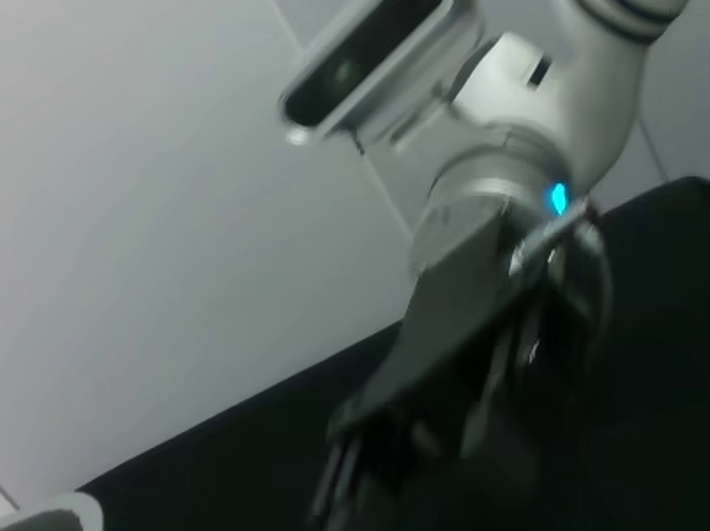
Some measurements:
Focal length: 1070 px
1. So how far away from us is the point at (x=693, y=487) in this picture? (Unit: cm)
57.9 cm
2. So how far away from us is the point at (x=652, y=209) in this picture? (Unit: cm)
79.9 cm
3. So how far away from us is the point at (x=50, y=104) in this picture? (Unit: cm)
74.3 cm
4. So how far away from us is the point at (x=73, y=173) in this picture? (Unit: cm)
76.7 cm
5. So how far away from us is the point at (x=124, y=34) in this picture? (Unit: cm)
73.2 cm
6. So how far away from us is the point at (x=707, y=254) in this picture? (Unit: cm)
72.6 cm
